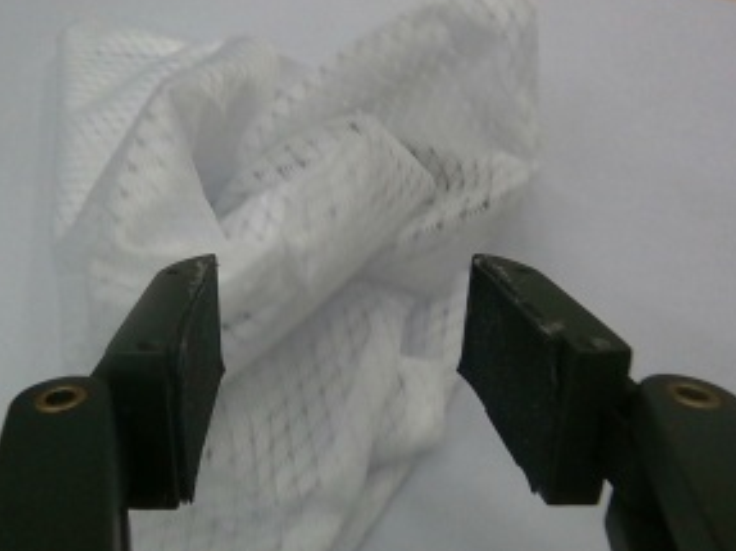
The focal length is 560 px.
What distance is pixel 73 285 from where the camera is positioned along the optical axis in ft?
0.668

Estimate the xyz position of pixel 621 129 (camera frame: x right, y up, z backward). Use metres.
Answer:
(0.101, 0.058, -0.234)

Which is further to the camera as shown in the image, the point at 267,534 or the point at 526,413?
the point at 267,534

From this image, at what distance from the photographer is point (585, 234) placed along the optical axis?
8.38 inches

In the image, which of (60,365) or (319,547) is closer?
(319,547)

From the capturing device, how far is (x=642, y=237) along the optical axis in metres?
0.210

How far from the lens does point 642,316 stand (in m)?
0.196

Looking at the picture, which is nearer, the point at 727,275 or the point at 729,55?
the point at 727,275

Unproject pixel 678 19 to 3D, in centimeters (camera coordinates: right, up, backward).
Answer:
(13.6, 11.3, -26.1)

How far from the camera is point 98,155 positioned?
235mm

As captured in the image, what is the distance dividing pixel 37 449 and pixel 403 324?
0.141m

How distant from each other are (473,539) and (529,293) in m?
0.106

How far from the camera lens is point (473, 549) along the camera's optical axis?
0.165m

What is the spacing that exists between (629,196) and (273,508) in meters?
0.170

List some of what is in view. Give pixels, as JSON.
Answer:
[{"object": "mesh cloth", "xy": [321, 231]}]

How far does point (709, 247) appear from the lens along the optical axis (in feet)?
0.678

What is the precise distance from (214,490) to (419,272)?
0.097 meters

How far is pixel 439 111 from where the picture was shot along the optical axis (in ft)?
0.654
